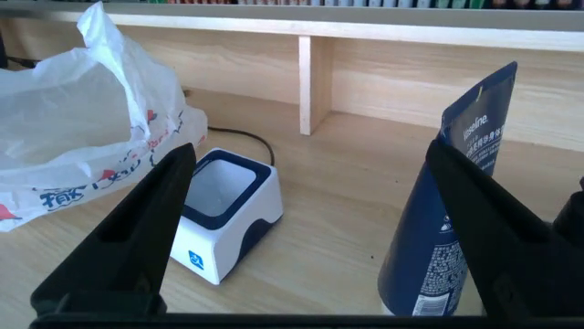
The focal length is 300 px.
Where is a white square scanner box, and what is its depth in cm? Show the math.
Pixel: (234, 208)
Edge pixels: (208, 279), (249, 159)
Apparent size = √((249 − 208)² + (279 − 159)²) = 127 px
True size ≈ 12.0 cm
Distance = focal length × true size / apparent size = 300 × 12.0 / 127 = 28.3 cm
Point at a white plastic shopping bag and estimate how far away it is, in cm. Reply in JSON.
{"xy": [98, 115], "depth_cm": 48.4}
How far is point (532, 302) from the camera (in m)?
0.068
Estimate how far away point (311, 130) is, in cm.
47.2
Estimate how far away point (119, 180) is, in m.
0.332
